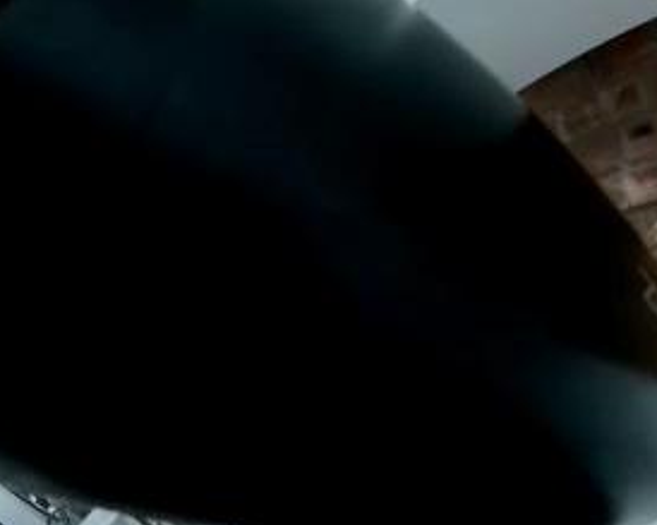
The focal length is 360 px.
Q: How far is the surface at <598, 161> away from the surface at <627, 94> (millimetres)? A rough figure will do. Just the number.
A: 98
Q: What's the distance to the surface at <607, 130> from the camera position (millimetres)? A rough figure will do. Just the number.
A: 394
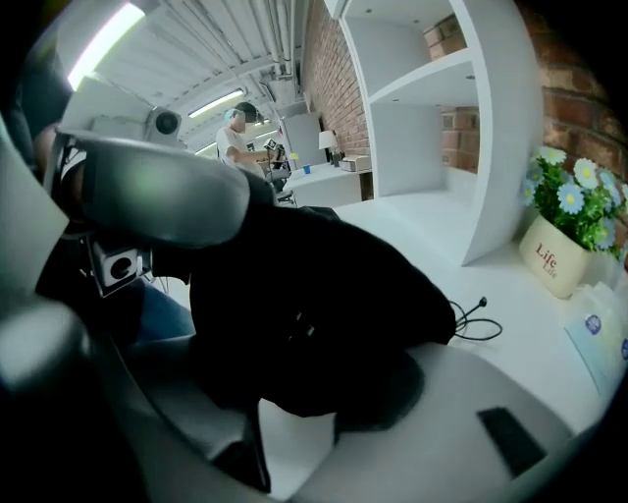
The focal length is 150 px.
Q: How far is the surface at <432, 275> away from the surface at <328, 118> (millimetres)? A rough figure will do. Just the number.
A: 2047
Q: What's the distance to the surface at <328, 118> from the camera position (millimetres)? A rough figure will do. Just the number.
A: 1444
